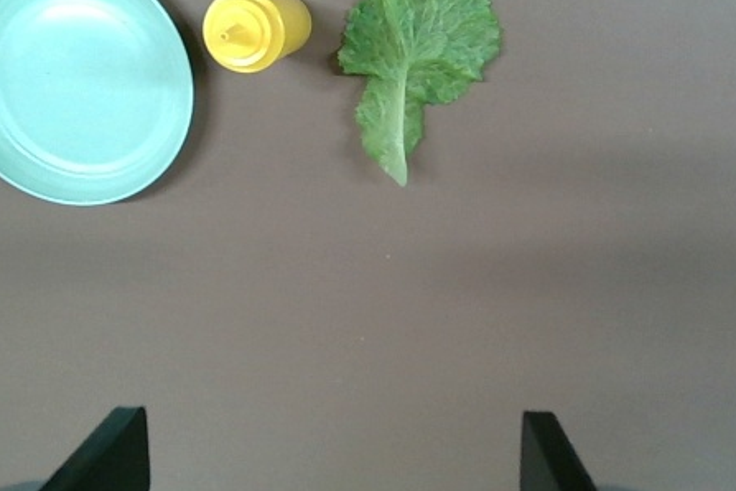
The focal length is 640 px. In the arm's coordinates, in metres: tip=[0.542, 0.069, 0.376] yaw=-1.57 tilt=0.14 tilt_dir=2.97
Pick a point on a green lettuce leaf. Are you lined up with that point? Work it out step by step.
Green lettuce leaf: pixel (420, 35)
Where the gripper would land: (374, 161)
Error right in the picture ≈ 0.035 m
Error up in the picture ≈ 0.095 m
Picture right, in the arm's axes = (cos(yaw), sin(yaw)) = (cos(-1.57), sin(-1.57)) = (0.001, -1.000)
Picture up, in the arm's axes = (-sin(yaw), cos(yaw)) = (1.000, 0.001)
Move = error right × picture right + error up × picture up = 0.035 × (0.001, -1.000) + 0.095 × (1.000, 0.001) = (0.095, -0.035) m
Target = tip + move = (0.542, 0.069) + (0.095, -0.035) = (0.637, 0.034) m
Distance to move = √(0.095² + (-0.035)²) = 0.101 m
Lined up (within 0.02 m)? 0.101 ≥ 0.02, so no
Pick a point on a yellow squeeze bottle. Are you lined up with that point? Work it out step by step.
Yellow squeeze bottle: pixel (252, 27)
Where the gripper would land: (374, 161)
Error right in the picture ≈ -0.065 m
Error up in the picture ≈ 0.101 m
Picture right, in the arm's axes = (cos(yaw), sin(yaw)) = (cos(-1.57), sin(-1.57)) = (0.001, -1.000)
Picture up, in the arm's axes = (-sin(yaw), cos(yaw)) = (1.000, 0.001)
Move = error right × picture right + error up × picture up = -0.065 × (0.001, -1.000) + 0.101 × (1.000, 0.001) = (0.101, 0.065) m
Target = tip + move = (0.542, 0.069) + (0.101, 0.065) = (0.643, 0.134) m
Distance to move = √(0.101² + 0.065²) = 0.120 m
Lined up (within 0.02 m)? 0.120 ≥ 0.02, so no
